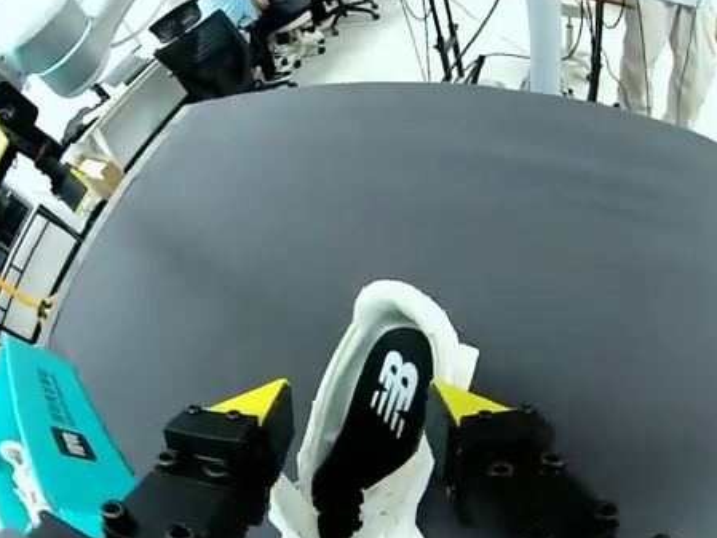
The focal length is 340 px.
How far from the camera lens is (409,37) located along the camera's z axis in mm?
2073

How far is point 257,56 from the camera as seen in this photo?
2.138m

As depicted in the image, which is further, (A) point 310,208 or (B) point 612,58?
(B) point 612,58

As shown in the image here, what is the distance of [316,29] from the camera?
2427 mm

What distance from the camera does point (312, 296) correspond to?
0.343m

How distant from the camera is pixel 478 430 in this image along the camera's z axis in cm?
7.9

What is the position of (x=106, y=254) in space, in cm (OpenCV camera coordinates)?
(-52.9, -2.4, 56.3)

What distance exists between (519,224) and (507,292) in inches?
2.90

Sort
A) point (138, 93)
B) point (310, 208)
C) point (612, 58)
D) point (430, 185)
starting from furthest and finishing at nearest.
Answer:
1. point (138, 93)
2. point (612, 58)
3. point (310, 208)
4. point (430, 185)

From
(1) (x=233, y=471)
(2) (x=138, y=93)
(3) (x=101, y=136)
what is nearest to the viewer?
(1) (x=233, y=471)

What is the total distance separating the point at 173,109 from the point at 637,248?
3490mm

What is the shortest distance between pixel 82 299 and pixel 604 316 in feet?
2.768

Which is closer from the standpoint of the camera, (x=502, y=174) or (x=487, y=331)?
(x=487, y=331)

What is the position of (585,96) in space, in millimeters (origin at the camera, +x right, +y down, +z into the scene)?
(1171, -876, 1279)

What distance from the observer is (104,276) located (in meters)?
0.525

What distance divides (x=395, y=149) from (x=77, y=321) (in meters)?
0.678

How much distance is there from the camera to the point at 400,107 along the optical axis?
44.3 cm

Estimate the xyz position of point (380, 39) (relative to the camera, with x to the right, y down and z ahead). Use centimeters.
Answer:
(17.2, -179.2, 219.3)

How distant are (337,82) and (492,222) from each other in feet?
6.965

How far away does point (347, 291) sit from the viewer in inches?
13.03

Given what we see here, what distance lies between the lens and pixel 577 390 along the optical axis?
216 millimetres

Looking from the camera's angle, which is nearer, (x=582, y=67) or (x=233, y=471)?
(x=233, y=471)

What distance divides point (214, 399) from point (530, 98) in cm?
53.9
